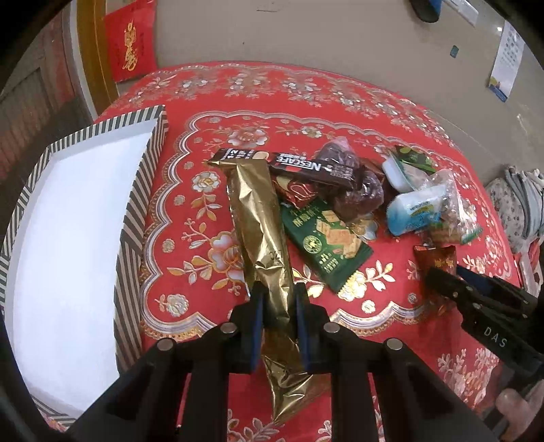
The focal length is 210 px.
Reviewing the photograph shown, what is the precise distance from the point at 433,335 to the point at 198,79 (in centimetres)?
53.8

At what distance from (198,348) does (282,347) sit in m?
0.05

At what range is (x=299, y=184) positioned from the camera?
0.17 metres

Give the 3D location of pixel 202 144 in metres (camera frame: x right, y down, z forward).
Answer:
(-0.084, -0.101, 0.210)

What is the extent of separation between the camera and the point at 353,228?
0.18 m

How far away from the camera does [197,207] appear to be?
0.558ft

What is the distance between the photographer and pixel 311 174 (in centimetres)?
16.3

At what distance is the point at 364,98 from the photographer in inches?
14.26

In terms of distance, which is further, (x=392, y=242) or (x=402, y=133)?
(x=402, y=133)

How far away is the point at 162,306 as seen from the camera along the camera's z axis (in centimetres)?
12.7

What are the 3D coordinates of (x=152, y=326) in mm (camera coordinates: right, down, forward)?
(-89, 66, 118)

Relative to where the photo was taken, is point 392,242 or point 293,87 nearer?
point 392,242

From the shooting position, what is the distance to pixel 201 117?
0.24 metres

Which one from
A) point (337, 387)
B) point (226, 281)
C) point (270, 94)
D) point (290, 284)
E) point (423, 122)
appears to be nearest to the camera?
point (337, 387)

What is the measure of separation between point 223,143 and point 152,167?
0.08m

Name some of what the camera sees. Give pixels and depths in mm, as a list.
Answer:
- long gold foil packet [262,218]: 116 mm
- Nescafe stick [306,167]: 166 mm
- green cracker packet [326,245]: 159 mm

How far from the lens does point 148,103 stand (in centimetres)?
25.6

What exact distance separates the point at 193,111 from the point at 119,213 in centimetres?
18.5
